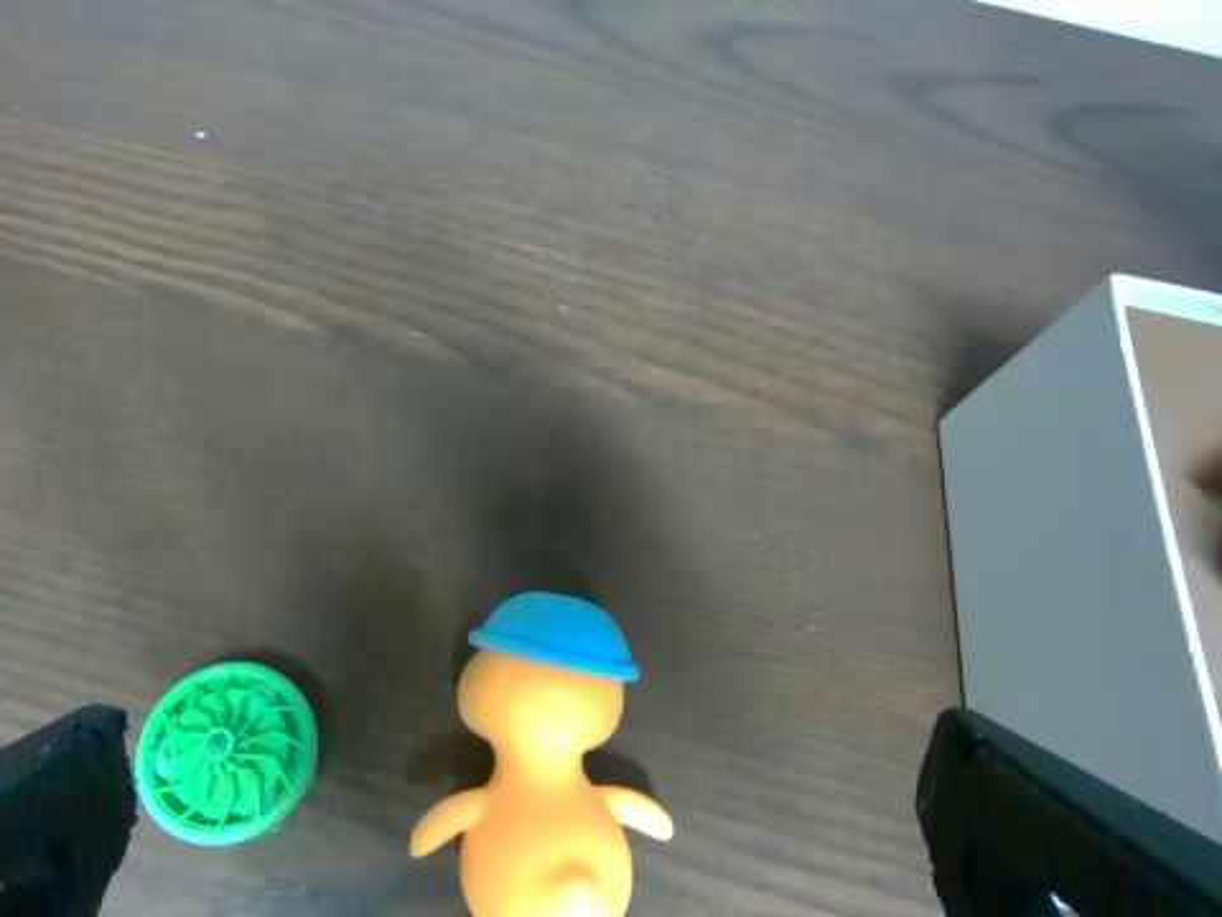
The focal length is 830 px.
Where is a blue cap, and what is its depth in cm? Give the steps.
Location: (551, 627)
Opposite edges: (493, 614), (627, 647)
Apparent size = sqrt((627 - 493)**2 + (647 - 614)**2) = 138 px
Physical size ~ 4.3 cm
Depth = focal length * physical size / apparent size = 830 * 4.3 / 138 = 25.9 cm
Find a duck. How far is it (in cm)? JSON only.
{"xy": [546, 862], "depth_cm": 21.9}
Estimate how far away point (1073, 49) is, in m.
0.496
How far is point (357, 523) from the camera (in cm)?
30.7
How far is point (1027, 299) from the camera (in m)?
0.401
